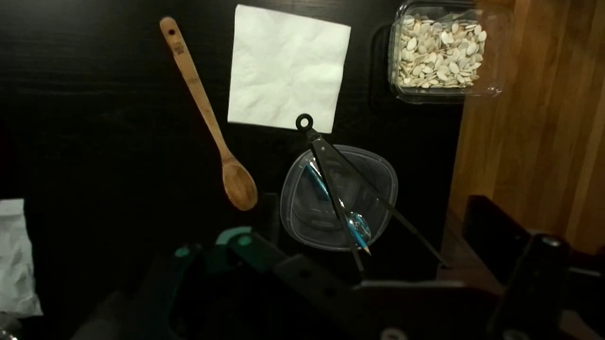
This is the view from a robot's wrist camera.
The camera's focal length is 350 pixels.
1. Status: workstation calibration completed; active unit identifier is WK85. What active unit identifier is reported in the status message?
WK85
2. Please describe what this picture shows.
The picture shows a dark tabletop holding a wooden spoon, a white napkin, a clear container of pale seeds, and a clear plastic bowl with tongs lying across it, with dark gripper parts at the lower edge.
3. Which one is deeper in the image, the spot at pixel 507,160 or the spot at pixel 144,73? Tell me briefly.
That's the spot at pixel 507,160.
4. The spot at pixel 588,166 is it farther from camera than the spot at pixel 235,120?
yes
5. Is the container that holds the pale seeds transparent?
Yes, the container that holds the pale seeds is transparent.
6. For this image, determine the depth of the white napkin seen at 288,66. In centimeters, please. Tell me briefly.
Estimated at 51.9 centimetres.
7. Find the depth of the blue pencil seen at 357,236. In centimeters, please. Tell me briefly.
About 52.3 centimetres from the camera.
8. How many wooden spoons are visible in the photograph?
One wooden spoon
